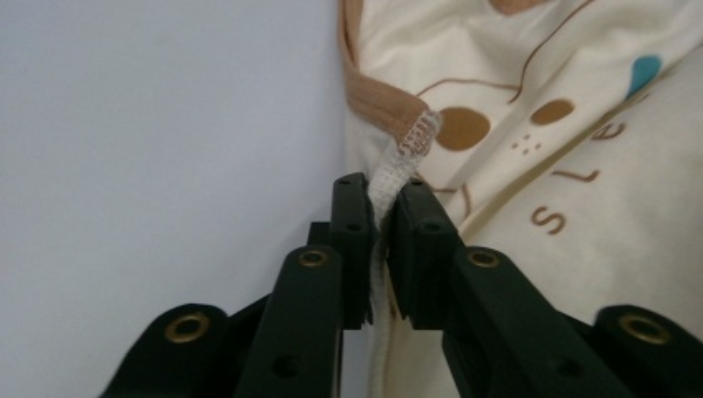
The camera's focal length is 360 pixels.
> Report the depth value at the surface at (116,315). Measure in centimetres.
11.2
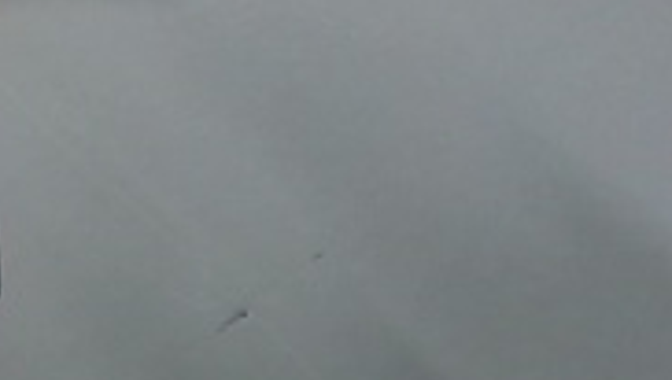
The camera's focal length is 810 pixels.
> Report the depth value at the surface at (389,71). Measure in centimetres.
16.9
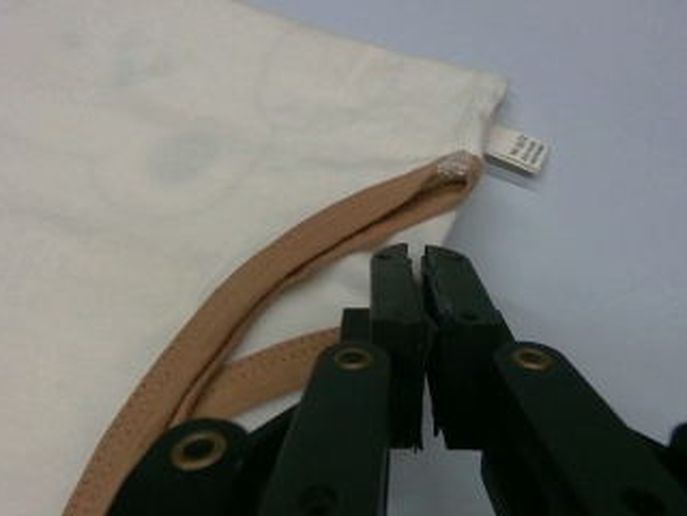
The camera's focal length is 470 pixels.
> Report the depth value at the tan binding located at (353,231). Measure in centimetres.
13.0
